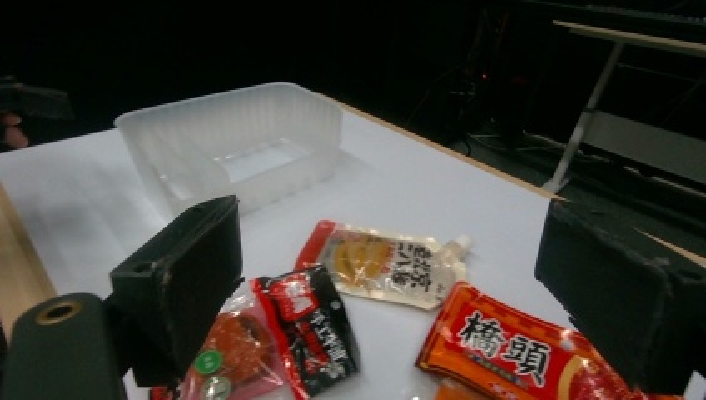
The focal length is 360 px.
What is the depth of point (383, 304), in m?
0.324
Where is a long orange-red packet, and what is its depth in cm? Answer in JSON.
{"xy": [507, 350], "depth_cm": 27.7}
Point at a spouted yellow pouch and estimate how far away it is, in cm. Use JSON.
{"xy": [387, 264], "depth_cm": 34.1}
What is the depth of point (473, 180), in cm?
50.9
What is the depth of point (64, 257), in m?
0.343
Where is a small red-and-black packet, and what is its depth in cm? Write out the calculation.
Location: (300, 332)
Edges: (278, 340), (345, 314)
Size in the image = √((345 − 278)² + (340 − 314)²) = 72 px
True size ≈ 5.7 cm
Distance from the camera = focal length × true size ÷ size in the image = 360 × 5.7 ÷ 72 = 28.5 cm
